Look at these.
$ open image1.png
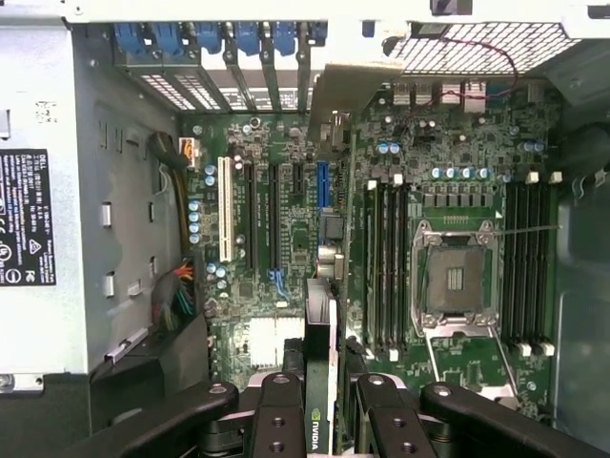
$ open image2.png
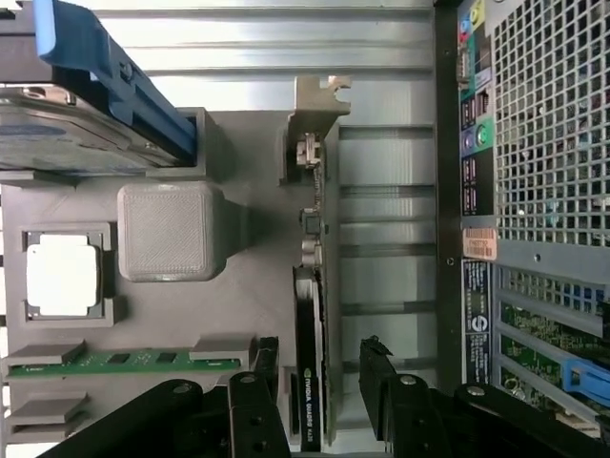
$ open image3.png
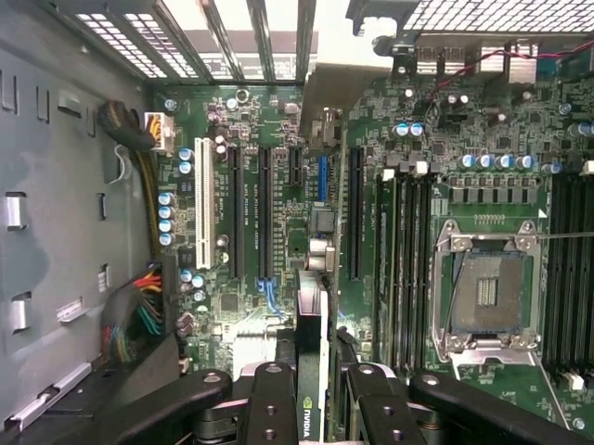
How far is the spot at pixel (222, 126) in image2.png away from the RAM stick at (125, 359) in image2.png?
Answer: 16.0cm
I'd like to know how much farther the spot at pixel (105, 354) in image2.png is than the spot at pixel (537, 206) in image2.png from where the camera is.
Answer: 7.1cm
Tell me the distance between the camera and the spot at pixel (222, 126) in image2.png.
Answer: 24.6cm
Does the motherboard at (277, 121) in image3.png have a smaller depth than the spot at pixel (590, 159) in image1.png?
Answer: yes
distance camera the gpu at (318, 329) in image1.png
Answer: 12.9cm
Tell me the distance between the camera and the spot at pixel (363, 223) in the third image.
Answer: 25.2cm
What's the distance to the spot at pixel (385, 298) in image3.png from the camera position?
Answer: 25.5cm
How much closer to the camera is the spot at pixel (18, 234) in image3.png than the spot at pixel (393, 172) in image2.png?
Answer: 11.9cm
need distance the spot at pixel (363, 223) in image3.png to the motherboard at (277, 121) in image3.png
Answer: 9.1cm
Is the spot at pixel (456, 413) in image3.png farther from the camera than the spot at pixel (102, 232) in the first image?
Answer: no
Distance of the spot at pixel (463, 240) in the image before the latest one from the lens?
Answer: 23.9cm
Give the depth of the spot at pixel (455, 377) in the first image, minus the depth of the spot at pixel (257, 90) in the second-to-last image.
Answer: 8.4cm
